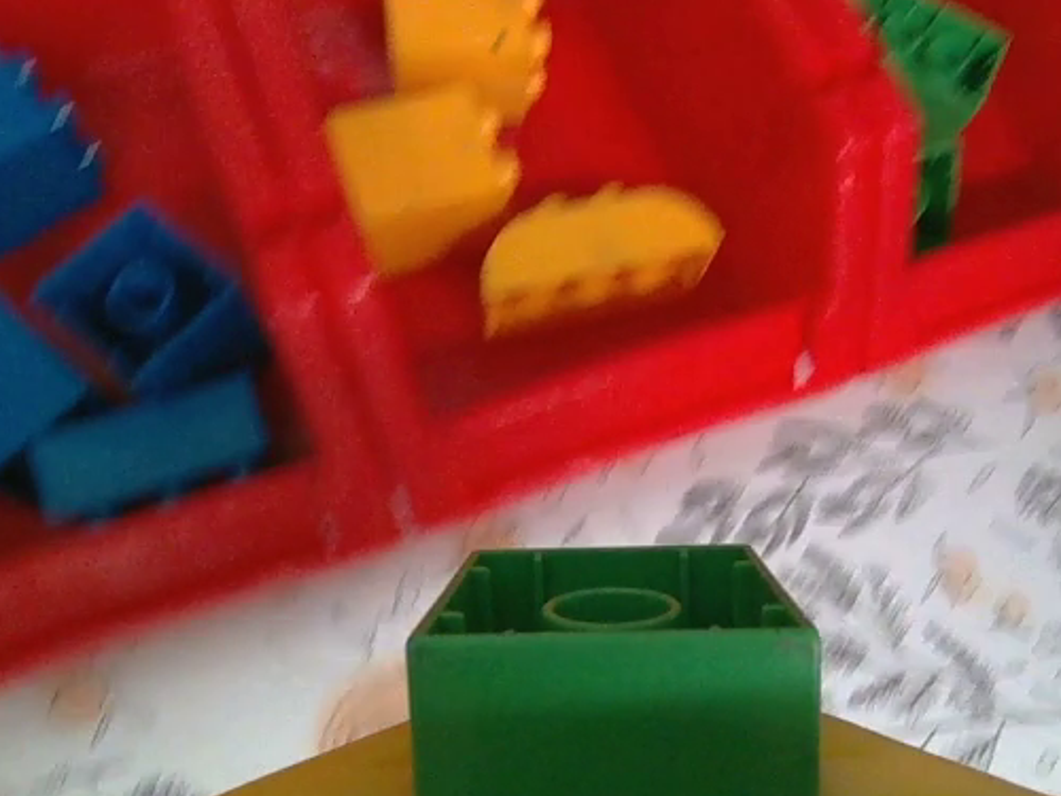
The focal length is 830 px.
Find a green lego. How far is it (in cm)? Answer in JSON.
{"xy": [614, 703], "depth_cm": 6.5}
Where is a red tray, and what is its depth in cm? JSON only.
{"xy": [714, 68], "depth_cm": 21.3}
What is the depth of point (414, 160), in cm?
21.0
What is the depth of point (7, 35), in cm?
21.8
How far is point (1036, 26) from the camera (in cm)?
25.7
